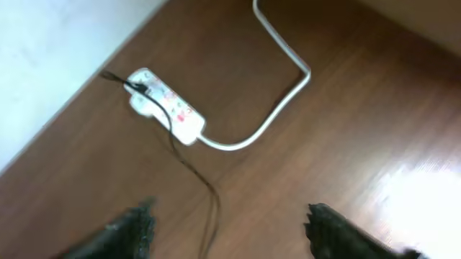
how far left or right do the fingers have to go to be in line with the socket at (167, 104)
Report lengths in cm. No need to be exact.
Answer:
13 centimeters left, more or less.
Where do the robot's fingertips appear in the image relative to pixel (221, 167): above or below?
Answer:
In the image, the robot's fingertips are below pixel (221, 167).
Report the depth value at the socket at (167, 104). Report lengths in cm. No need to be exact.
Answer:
Around 50 centimeters.
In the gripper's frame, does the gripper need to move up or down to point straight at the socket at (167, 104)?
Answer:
It's down in the gripper's frame.
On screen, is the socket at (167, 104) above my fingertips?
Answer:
Yes.
